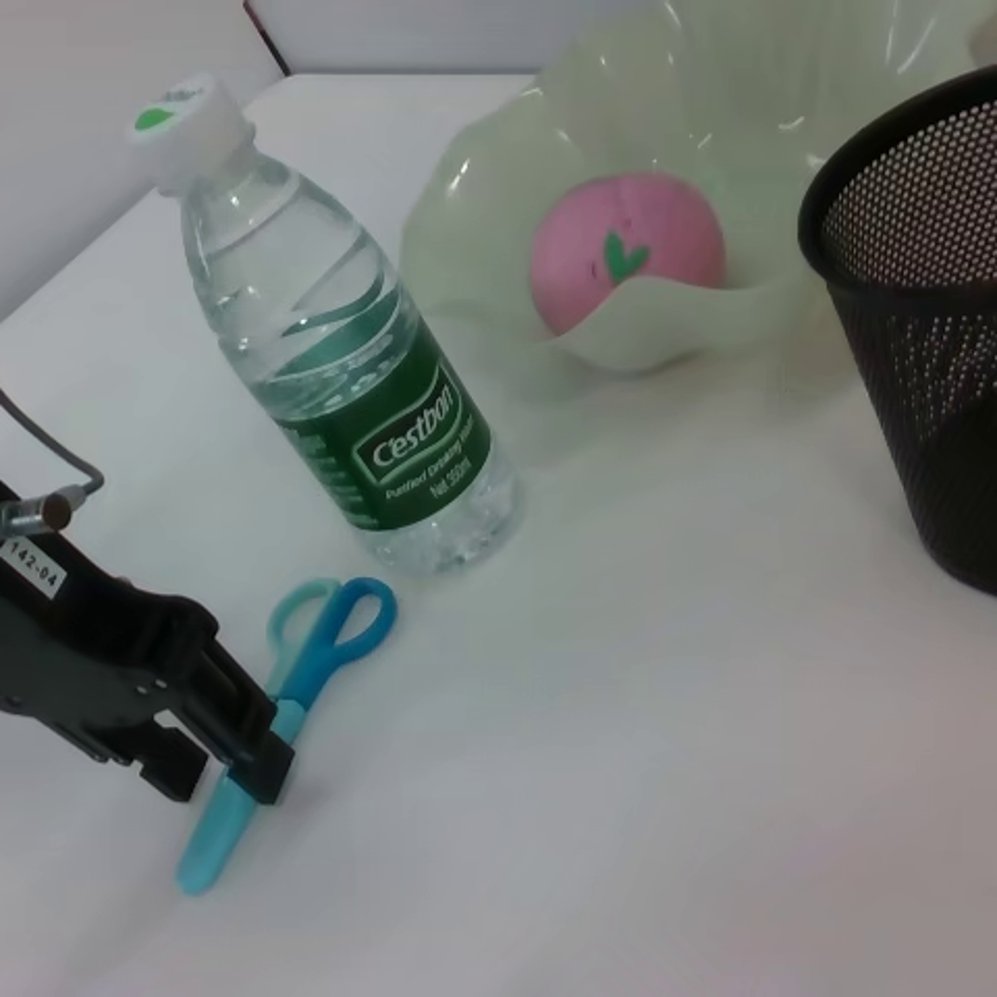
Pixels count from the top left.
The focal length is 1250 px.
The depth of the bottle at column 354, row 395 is 37 cm.
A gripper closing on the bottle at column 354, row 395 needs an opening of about 6 cm.
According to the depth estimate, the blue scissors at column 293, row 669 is 42 cm from the camera.
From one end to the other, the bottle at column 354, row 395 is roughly 18 cm.
